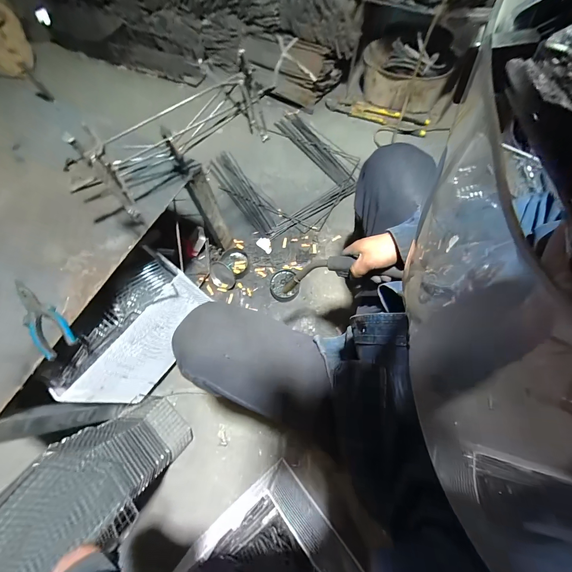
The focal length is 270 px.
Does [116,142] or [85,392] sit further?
[85,392]

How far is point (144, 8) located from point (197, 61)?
0.846 feet

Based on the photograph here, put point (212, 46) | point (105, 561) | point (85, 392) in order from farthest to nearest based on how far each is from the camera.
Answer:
1. point (212, 46)
2. point (85, 392)
3. point (105, 561)

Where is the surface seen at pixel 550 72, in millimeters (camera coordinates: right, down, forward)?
(656, -530, 676)

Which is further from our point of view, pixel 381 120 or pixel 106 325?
pixel 381 120

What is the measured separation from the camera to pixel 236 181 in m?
1.06

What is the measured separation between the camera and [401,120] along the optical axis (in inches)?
41.20

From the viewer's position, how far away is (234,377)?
1.227 ft

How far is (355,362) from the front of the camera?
251mm

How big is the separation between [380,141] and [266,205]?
0.56 m

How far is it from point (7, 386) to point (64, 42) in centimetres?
171.0

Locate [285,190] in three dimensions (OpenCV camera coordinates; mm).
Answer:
(-3, -382, 1093)

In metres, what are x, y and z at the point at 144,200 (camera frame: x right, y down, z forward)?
(-0.312, -0.189, 0.600)

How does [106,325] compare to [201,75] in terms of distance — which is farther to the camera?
[201,75]

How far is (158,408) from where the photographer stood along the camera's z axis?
810 millimetres

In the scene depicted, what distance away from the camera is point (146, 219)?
57.2 centimetres

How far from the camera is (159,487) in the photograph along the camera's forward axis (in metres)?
0.72

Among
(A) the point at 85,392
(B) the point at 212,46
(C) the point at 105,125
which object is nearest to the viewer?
(A) the point at 85,392

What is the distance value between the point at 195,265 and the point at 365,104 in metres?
0.94

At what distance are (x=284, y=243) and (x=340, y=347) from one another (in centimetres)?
57.3

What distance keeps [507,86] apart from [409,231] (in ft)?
2.28

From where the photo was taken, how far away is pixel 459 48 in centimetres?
108.2

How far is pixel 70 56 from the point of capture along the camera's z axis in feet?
4.34
